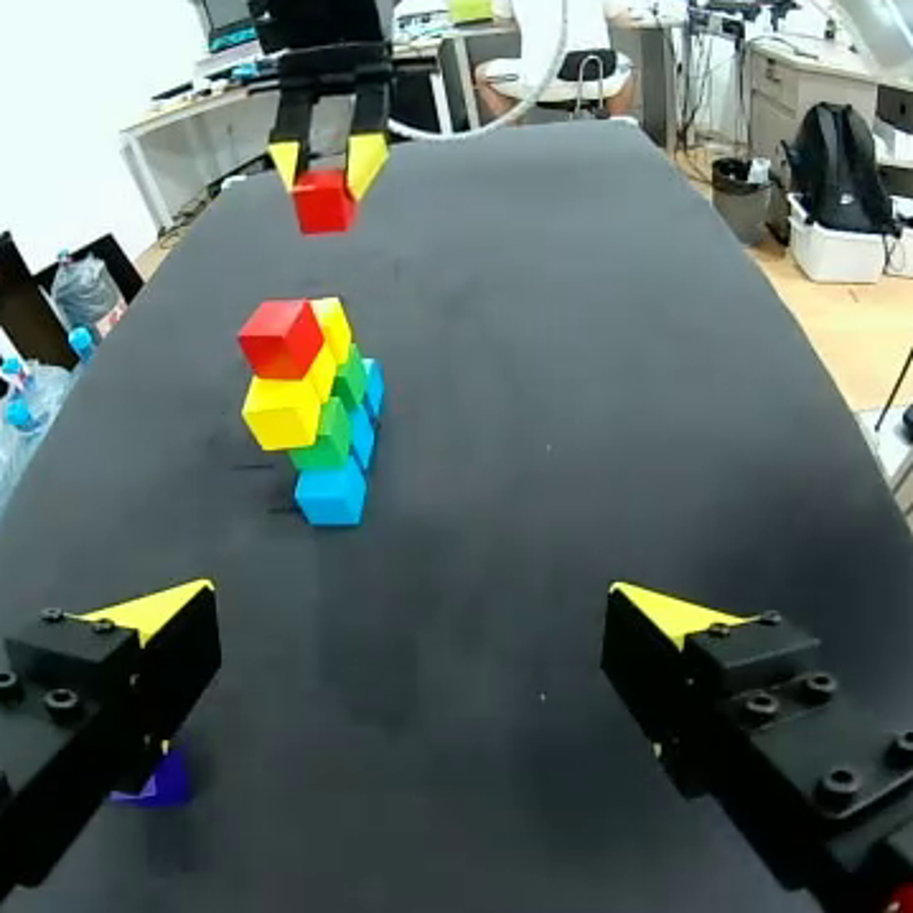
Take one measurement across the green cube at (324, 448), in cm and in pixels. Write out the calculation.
Physical size ≈ 3.6 cm
Opposite edges: (311, 468), (347, 416)
Size in the image = √((347 - 311)² + (468 - 416)²) = 63 px
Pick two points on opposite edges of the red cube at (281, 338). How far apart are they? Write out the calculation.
Physical size ≈ 3.9 cm
Opposite edges: (281, 301), (281, 377)
Size in the image = 377 - 301 = 76 px
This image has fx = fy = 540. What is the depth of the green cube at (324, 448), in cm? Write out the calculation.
Distance from the camera = focal length × physical size / size in the image = 540 × 3.6 / 63 = 30.9 cm
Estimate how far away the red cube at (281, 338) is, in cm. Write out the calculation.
Distance from the camera = focal length × physical size / size in the image = 540 × 3.9 / 76 = 27.7 cm
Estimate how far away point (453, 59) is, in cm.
226.2
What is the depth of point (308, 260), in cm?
56.4
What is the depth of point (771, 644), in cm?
6.1
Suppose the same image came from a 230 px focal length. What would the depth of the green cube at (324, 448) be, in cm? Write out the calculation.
Distance from the camera = focal length × physical size / size in the image = 230 × 3.6 / 63 = 13.1 cm
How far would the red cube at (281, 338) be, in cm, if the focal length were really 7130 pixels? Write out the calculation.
Distance from the camera = focal length × physical size / size in the image = 7130 × 3.9 / 76 = 365.9 cm
